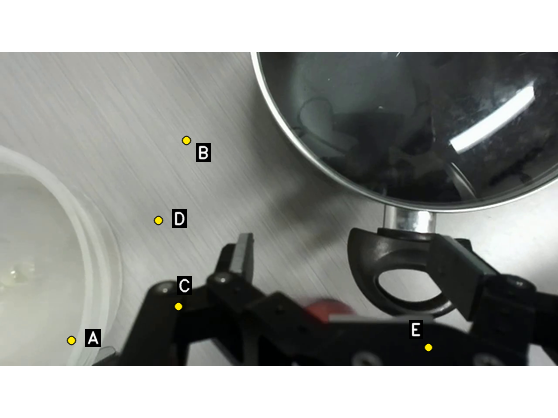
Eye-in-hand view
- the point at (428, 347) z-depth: 9 cm
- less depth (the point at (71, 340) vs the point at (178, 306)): The point at (178, 306)
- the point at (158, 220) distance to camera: 33 cm
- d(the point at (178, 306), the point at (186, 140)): 26 cm
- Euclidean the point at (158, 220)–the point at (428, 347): 29 cm
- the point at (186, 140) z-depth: 33 cm
